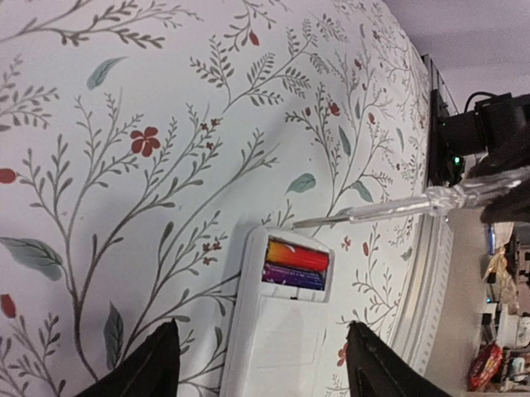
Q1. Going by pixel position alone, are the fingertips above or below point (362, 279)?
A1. The fingertips appear below point (362, 279) in the image.

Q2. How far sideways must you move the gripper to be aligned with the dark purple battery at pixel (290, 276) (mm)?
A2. Around 13 mm right.

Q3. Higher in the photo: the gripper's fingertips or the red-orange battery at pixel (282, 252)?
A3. In the photo, the red-orange battery at pixel (282, 252) appears higher than the gripper's fingertips.

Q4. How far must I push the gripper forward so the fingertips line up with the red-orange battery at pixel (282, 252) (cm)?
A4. 4.8 cm in the pointing direction.

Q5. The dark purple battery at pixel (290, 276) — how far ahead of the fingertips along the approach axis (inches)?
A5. 1.7 in more.

